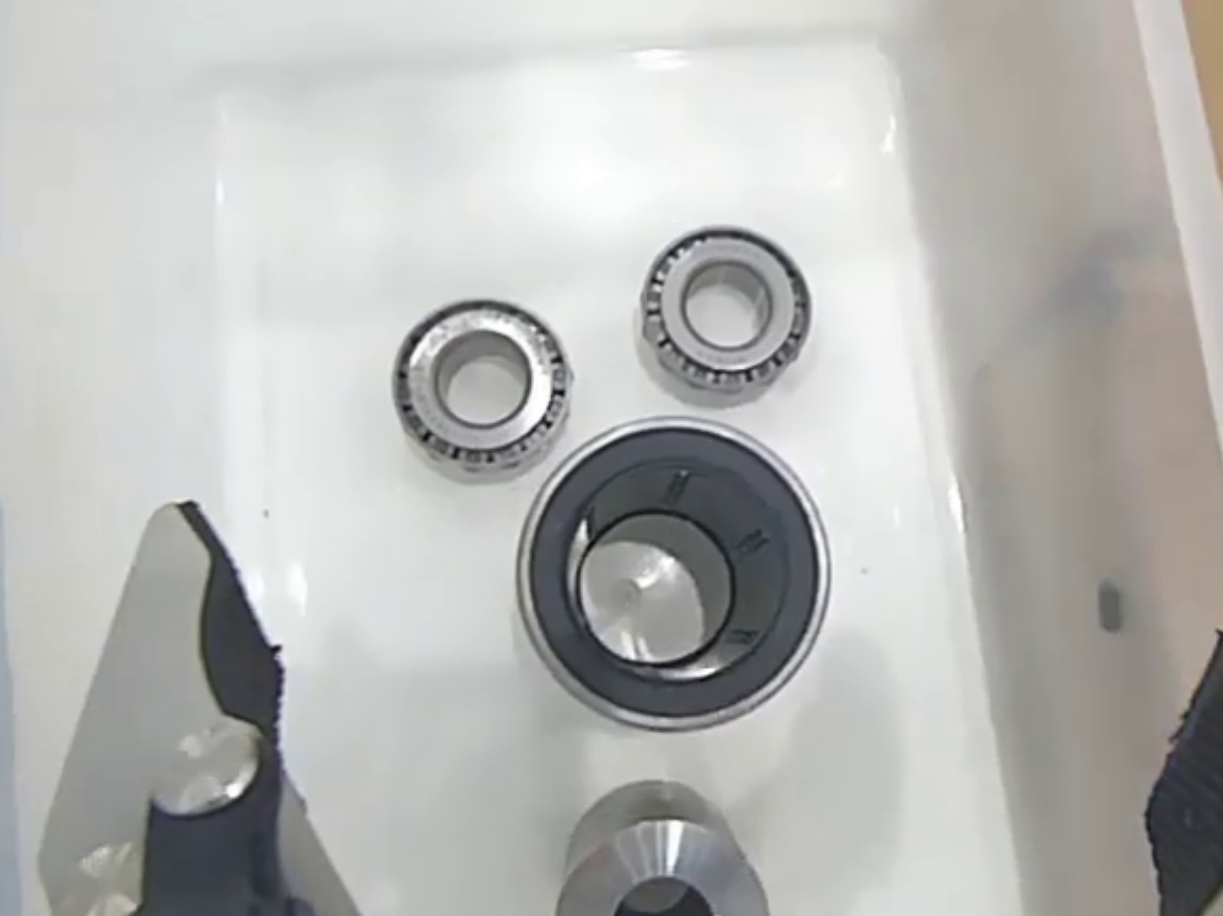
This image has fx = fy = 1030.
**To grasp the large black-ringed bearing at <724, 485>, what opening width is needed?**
roughly 50 mm

